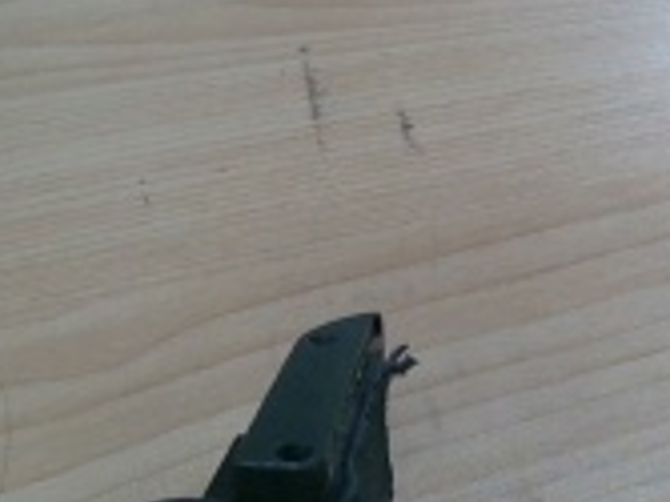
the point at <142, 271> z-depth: 20.0 cm
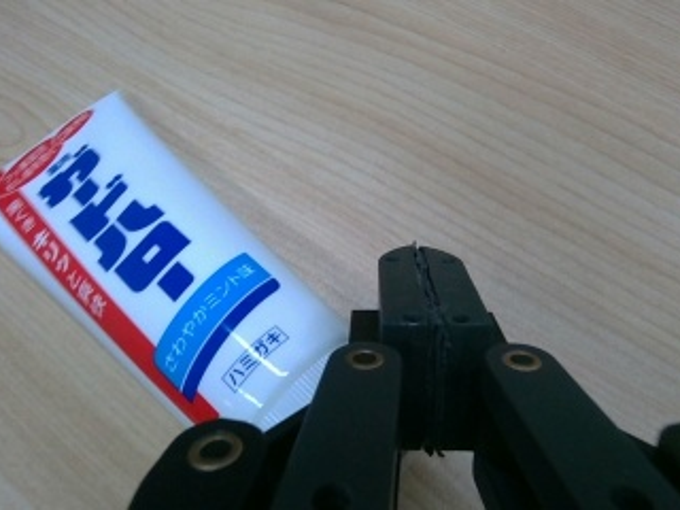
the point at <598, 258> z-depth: 13.5 cm
